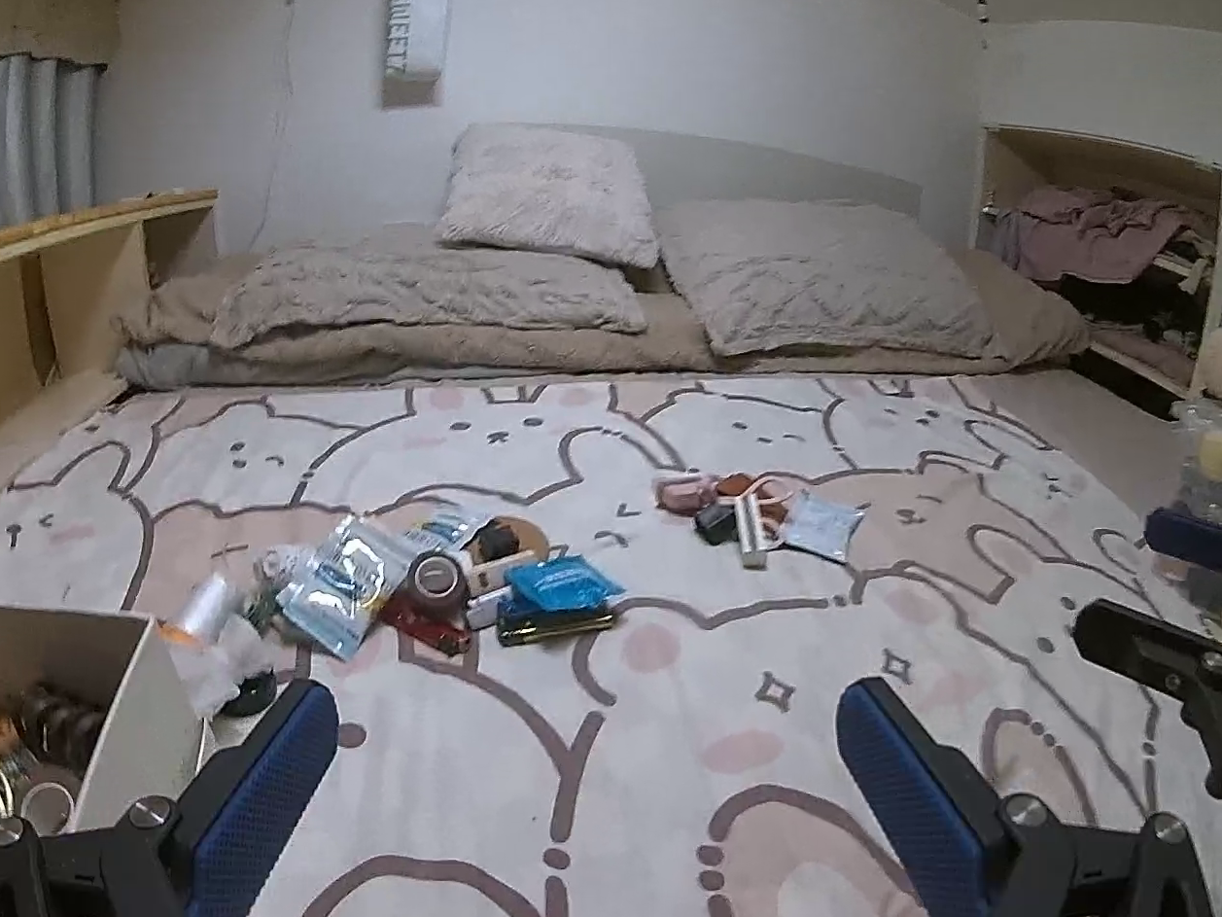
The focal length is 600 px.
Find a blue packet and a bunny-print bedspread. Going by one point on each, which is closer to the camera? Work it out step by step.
Blue packet: pixel (552, 585), depth: about 40.7 cm
Bunny-print bedspread: pixel (590, 870), depth: about 25.2 cm
Comparison: 25.2 < 40.7
Answer: bunny-print bedspread
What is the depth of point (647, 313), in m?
0.928
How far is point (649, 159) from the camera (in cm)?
112.4
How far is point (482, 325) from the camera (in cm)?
83.8
